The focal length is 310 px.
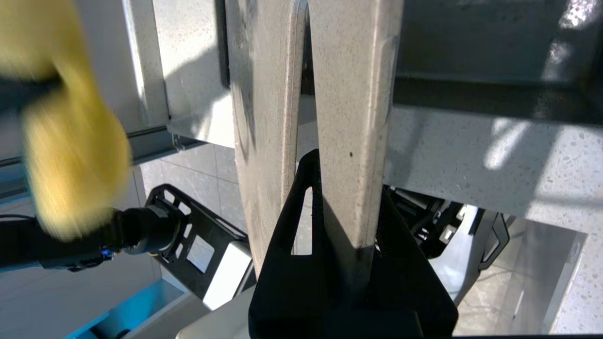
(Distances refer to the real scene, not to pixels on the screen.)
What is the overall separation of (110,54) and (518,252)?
49.35 inches

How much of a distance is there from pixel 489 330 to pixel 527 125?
50.00 inches

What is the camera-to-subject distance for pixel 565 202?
0.298m

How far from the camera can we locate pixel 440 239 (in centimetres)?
105.5

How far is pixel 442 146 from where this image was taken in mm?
347

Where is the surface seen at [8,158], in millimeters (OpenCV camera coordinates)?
(-447, -17, 472)

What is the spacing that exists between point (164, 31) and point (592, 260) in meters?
0.676

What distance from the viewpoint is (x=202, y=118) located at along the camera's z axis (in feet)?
1.866

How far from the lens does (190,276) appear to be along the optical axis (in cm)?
61.3

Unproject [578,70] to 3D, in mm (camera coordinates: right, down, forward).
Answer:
(371, -133, 416)

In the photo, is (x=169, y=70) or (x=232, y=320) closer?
(x=232, y=320)

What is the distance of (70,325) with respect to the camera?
2.377 m

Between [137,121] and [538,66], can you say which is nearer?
[538,66]

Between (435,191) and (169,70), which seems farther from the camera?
(169,70)

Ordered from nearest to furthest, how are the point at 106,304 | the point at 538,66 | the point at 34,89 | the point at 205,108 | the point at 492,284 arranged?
the point at 34,89, the point at 538,66, the point at 205,108, the point at 492,284, the point at 106,304

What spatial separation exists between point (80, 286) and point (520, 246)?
2.843 meters

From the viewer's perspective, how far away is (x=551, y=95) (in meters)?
0.388

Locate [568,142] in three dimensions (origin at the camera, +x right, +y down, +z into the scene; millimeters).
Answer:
(244, -25, 284)

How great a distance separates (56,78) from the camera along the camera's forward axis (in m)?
0.116

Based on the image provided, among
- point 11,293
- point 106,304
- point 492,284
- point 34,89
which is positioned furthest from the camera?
point 106,304

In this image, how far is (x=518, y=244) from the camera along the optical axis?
1.058m

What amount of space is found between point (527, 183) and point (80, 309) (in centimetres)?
307.1

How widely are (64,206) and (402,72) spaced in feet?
1.732
